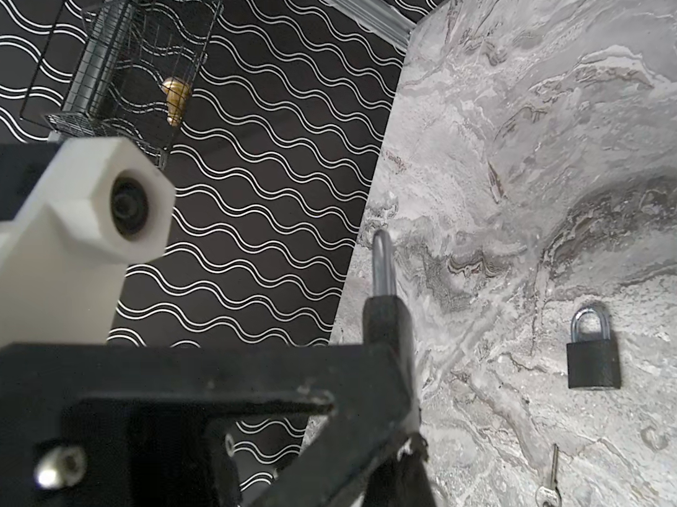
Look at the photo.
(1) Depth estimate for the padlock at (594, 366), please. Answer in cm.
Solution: The padlock at (594, 366) sits about 26.1 centimeters away.
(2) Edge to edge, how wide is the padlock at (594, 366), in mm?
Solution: I'd put it at 30 millimeters.
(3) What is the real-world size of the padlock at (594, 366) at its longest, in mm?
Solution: Roughly 52 millimeters.
